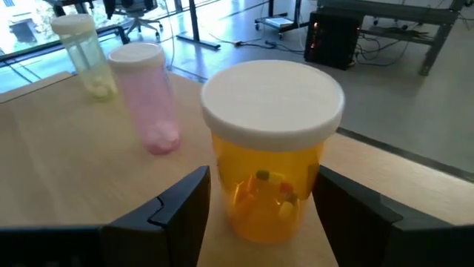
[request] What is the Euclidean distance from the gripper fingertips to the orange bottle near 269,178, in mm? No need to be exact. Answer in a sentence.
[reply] The gap from the gripper tips to the orange bottle near 269,178 is around 33 millimetres.
